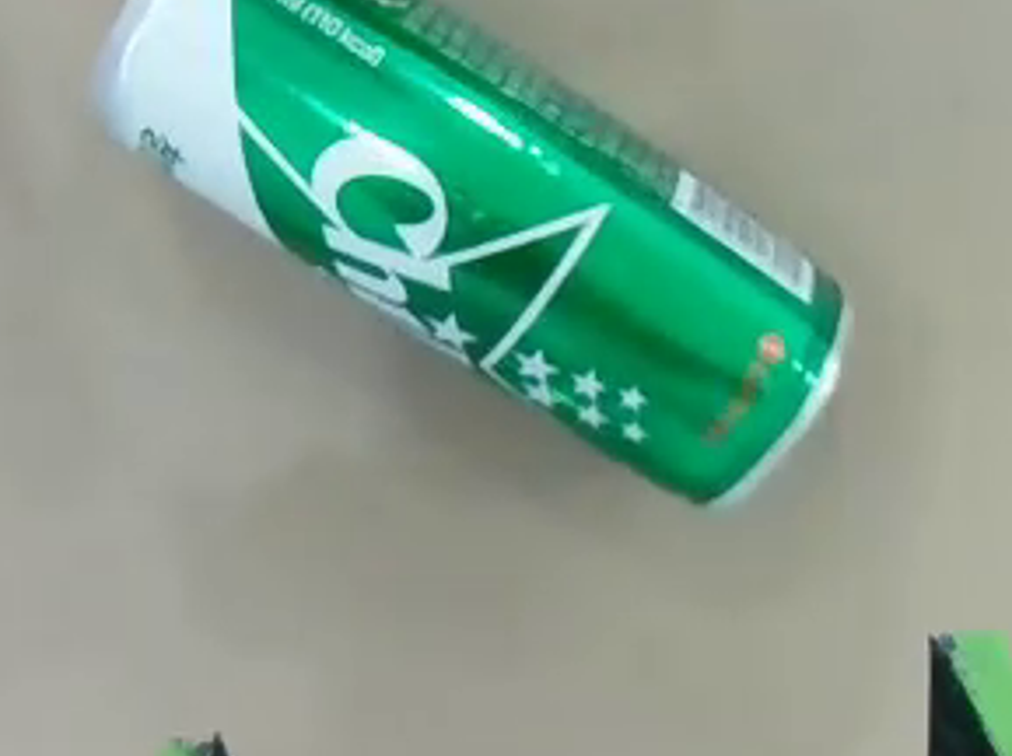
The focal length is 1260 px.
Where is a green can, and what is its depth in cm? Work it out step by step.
Pixel: (467, 201)
Opposite edges: (396, 323), (557, 81)
Size in the image = √((557 − 396)² + (323 − 81)²) = 291 px
Physical size ≈ 5.1 cm
Distance = focal length × physical size ÷ size in the image = 1260 × 5.1 ÷ 291 = 22.1 cm
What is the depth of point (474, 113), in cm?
20.3
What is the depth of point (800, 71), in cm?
26.5
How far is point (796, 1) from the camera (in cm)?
26.2
